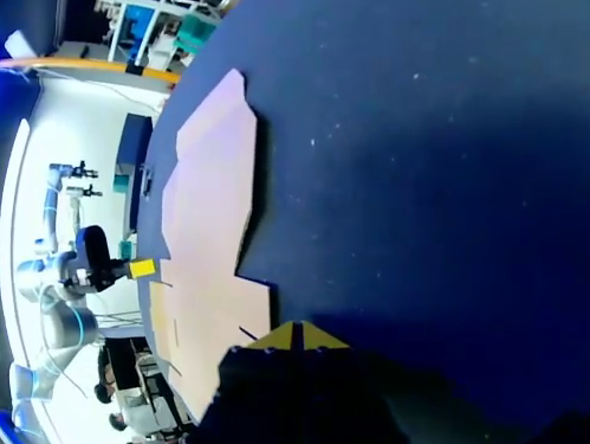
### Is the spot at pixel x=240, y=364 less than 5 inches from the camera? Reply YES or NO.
YES

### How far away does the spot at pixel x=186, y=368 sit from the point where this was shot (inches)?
10.4

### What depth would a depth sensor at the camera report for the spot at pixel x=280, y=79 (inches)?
5.9

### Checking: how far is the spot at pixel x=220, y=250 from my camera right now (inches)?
7.4

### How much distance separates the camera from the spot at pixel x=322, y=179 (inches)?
4.5

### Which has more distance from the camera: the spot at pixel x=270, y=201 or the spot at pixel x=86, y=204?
spot at pixel x=86, y=204

